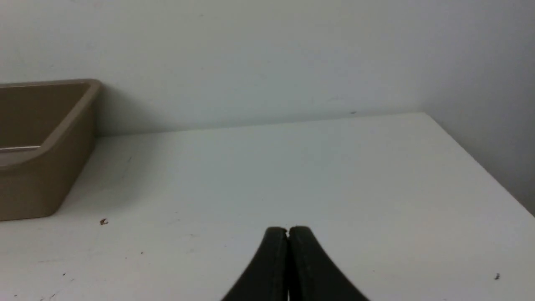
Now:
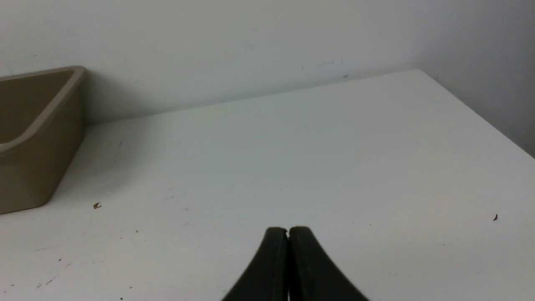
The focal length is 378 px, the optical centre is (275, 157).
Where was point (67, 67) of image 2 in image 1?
[84, 80]
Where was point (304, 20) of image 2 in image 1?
[319, 56]
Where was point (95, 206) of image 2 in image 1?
[102, 222]
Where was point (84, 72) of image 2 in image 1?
[100, 86]
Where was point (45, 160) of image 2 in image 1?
[57, 172]
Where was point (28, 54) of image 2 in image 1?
[49, 63]
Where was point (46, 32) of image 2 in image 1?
[69, 45]
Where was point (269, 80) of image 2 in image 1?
[279, 109]
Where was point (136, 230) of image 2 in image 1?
[141, 251]
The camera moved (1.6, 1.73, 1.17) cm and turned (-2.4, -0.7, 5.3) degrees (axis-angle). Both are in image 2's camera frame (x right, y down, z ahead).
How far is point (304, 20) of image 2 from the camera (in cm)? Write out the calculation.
Match in image 1: (319, 56)
Lens distortion: small
With the camera's turn undone = (319, 56) rotated by (2.4, 0.7, -5.3) degrees = (314, 35)
Parallax in y = 35 - 20 = 15 px
Pixels from centre = 35 - 157 = -122 px
Depth = (focal length · move down - pixels from centre · move ahead) / parallax = (378 · 1.73 - (-122) · 1.17) / 15 = (653.94 - (-142.74)) / 15 = 796.68 / 15 = 53.1 cm
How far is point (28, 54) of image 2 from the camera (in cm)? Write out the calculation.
Match in image 1: (49, 63)
Lens distortion: small
With the camera's turn undone = (49, 63) rotated by (2.4, 0.7, -5.3) degrees = (45, 68)
Parallax in x = 45 - 28 = 17 px
Pixels from centre = 45 - 275 = -230 px
Depth = (focal length · move right - pixels from centre · move ahead) / parallax = (378 · 1.6 - (-230) · 1.17) / 17 = (604.8 - (-269.1)) / 17 = 873.9 / 17 = 51.4 cm
